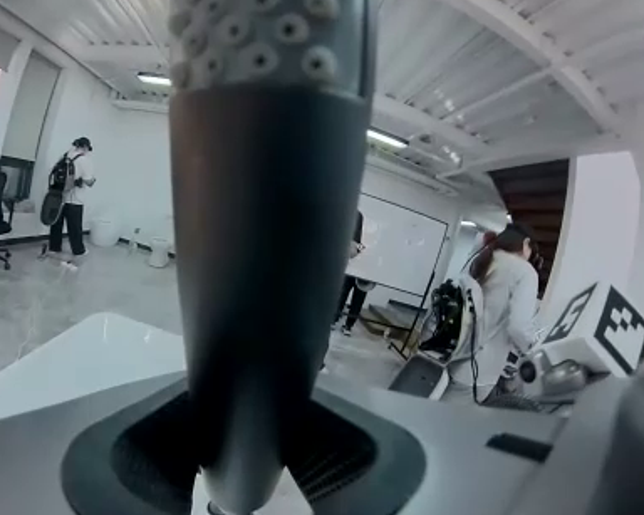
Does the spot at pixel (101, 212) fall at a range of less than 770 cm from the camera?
Yes.
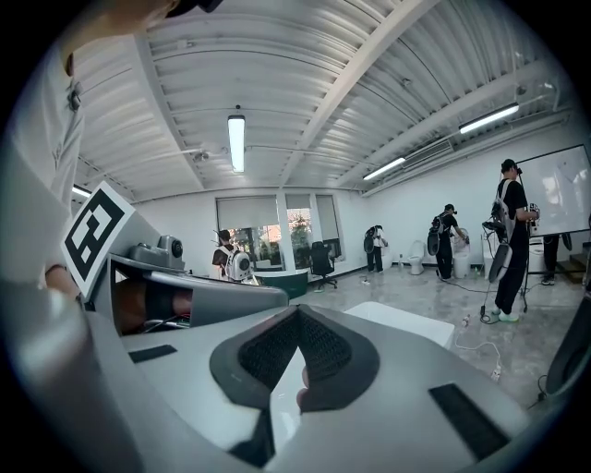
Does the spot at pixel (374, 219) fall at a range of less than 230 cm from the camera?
No.
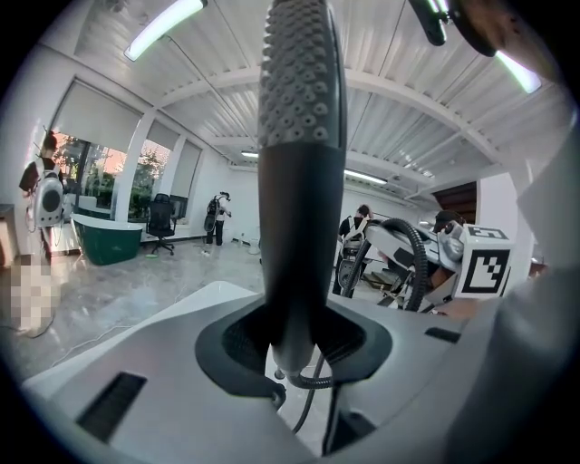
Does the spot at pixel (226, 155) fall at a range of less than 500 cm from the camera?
Yes.
